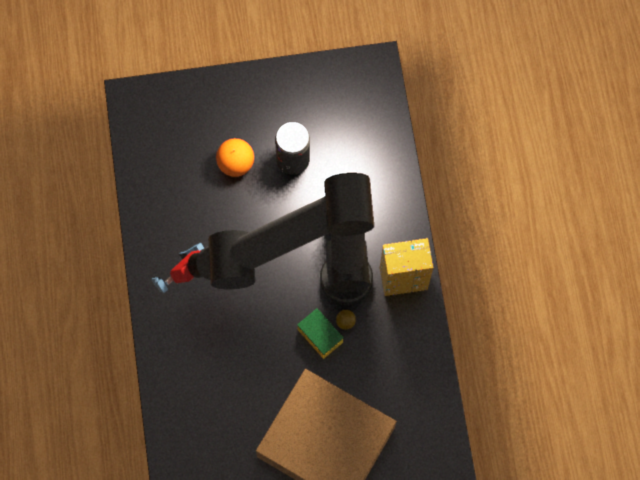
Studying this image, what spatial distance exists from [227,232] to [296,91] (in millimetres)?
600

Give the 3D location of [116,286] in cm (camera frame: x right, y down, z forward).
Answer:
(-53.8, 12.3, 391.0)

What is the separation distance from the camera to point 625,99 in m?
4.082

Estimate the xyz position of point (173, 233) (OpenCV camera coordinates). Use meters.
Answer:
(-0.325, -0.014, 3.283)

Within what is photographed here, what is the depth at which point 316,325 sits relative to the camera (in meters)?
3.178

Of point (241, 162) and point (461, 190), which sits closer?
point (241, 162)

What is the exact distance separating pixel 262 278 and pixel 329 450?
1.401 ft

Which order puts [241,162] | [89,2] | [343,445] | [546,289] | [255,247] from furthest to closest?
[89,2]
[546,289]
[241,162]
[343,445]
[255,247]

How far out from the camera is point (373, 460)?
10.007 ft

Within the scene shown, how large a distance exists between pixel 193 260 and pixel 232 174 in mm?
359

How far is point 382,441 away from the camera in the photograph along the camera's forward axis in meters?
3.062

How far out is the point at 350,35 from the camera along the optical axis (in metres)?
4.137

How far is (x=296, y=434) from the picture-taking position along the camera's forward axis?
306.6 centimetres

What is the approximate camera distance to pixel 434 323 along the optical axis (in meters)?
3.223

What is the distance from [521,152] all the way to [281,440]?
1.329 meters

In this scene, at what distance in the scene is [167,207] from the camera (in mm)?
3301
